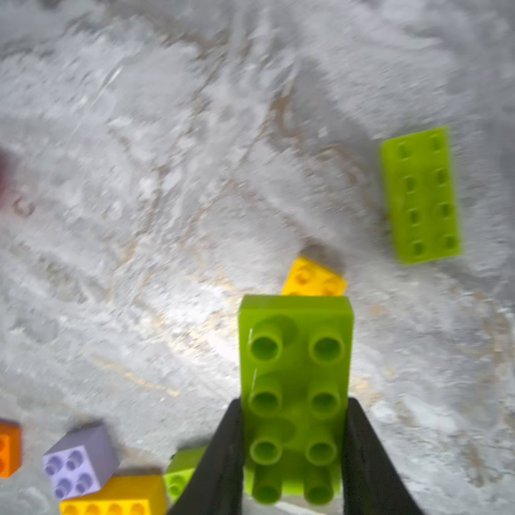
> The yellow square brick at pixel (310, 281) is where the lime green brick at pixel (419, 179) has to end up. Which way does it move, left or right?
left
> Is the lime green brick at pixel (419, 179) less wide than 2 centimeters? Yes or no?
no
> To be placed on the yellow square brick at pixel (310, 281), does the lime green brick at pixel (419, 179) have to go down or up in the frame?
down
